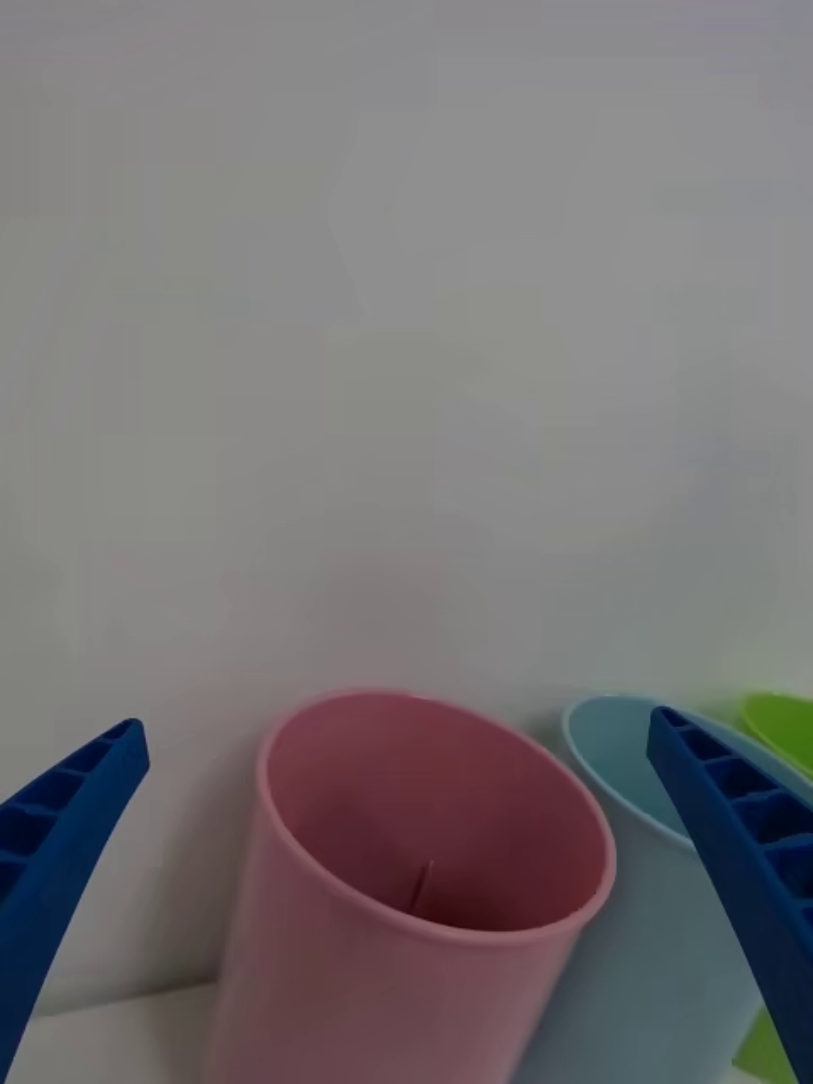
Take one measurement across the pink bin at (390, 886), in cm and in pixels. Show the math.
True size ≈ 13.9 cm
Opposite edges: (244, 878), (578, 934)
Size in the image = sqrt((578 - 244)^2 + (934 - 878)^2) = 339 px
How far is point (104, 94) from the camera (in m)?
0.253
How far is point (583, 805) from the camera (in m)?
0.326
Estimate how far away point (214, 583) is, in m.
0.335
